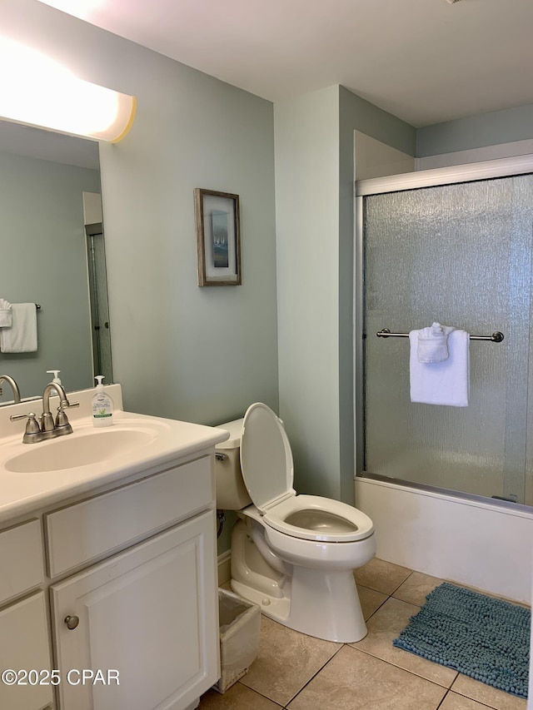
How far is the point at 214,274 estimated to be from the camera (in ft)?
7.60

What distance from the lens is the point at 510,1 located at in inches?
68.7

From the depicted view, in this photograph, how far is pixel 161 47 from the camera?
6.50ft

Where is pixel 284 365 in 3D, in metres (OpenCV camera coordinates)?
(0.09, 0.05, 2.73)

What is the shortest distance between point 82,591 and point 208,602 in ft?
1.56

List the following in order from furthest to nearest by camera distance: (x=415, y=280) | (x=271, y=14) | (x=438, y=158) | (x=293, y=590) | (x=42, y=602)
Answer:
(x=438, y=158) → (x=415, y=280) → (x=293, y=590) → (x=271, y=14) → (x=42, y=602)

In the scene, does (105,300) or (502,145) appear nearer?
(105,300)

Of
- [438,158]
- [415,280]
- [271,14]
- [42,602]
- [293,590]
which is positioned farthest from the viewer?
[438,158]

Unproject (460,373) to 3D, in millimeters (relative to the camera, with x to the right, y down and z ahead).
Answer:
(843, 79, 2338)

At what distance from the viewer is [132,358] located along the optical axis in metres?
2.04

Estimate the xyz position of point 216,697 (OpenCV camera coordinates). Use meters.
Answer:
(-0.16, 1.12, 1.75)

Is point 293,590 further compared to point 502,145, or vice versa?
point 502,145

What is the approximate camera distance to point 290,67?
2.19 metres

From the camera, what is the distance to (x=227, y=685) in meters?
1.79

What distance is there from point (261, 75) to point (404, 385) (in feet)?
5.03

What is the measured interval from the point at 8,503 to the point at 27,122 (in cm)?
119

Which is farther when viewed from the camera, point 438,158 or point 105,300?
point 438,158

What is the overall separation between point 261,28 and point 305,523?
1888mm

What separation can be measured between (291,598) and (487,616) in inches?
30.9

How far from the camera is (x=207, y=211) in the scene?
2.27m

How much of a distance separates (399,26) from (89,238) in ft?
4.30

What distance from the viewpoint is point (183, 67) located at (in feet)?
7.00

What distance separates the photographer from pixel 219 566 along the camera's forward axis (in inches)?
95.1
